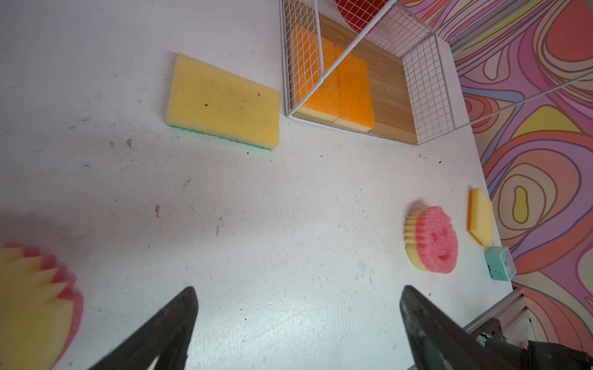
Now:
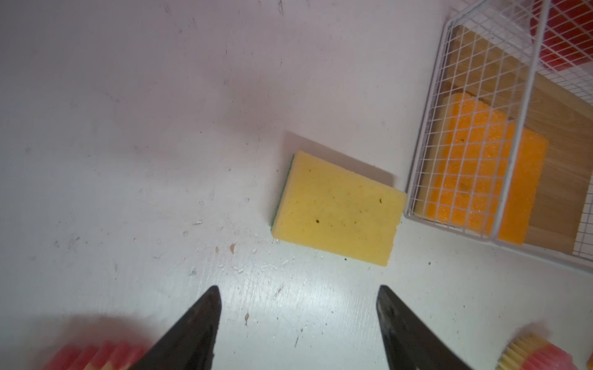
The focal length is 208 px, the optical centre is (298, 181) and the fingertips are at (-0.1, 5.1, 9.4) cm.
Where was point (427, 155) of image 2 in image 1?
[289, 70]
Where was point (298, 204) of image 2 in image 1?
[185, 92]
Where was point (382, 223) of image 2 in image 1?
[265, 111]
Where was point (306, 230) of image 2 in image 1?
[197, 112]
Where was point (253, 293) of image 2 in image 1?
[160, 185]
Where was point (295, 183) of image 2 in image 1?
[178, 75]
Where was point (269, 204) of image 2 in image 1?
[162, 105]
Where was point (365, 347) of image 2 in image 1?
[288, 230]
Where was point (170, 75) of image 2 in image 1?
out of view
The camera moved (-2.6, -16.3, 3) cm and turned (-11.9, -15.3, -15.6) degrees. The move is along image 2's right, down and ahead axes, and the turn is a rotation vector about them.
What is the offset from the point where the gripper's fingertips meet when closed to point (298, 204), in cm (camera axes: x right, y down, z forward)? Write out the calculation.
In image 1: (185, 92)
Lens distortion: small
With the camera's turn undone = (185, 92) rotated by (11.9, 15.3, 15.6) degrees = (273, 25)
Disparity in y = 25 - 204 = -179 px
Pixels from centre = 25 - 181 = -156 px
Depth = (focal length * move down - pixels from centre * move ahead) / disparity = (208 * (-16.3) - (-156) * 3) / (-179) = (-3390.4 - (-468)) / (-179) = -2922.4 / (-179) = 16.3 cm
Right of the camera = (x - centre x) * depth / focal length = (298 - 298) * 16.3 / 208 = 0.0 cm
Down from the camera = (y - centre y) * depth / focal length = (204 - 181) * 16.3 / 208 = 1.8 cm
Offset = (right, down, depth) - fingertips = (0.0, 1.8, 16.3) - (-0.1, 5.1, 9.4) = (0.1, -3.3, 6.9) cm
Between the fingers? no
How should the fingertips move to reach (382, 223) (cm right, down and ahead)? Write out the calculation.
In image 1: (265, 111)
Lens distortion: small
With the camera's turn undone = (265, 111) rotated by (11.9, 15.3, 15.6) degrees = (349, 59)
Disparity in y = 59 - 223 = -164 px
Pixels from centre = 59 - 181 = -122 px
Depth = (focal length * move down - pixels from centre * move ahead) / disparity = (208 * (-16.3) - (-122) * 3) / (-164) = (-3390.4 - (-366)) / (-164) = -3024.4 / (-164) = 18.4 cm
Right of the camera ~ 7.5 cm
Down from the camera ~ 3.5 cm
Offset = (right, down, depth) - fingertips = (7.5, 3.5, 18.4) - (-0.1, 5.1, 9.4) = (7.6, -1.6, 9.0) cm
Between the fingers? no
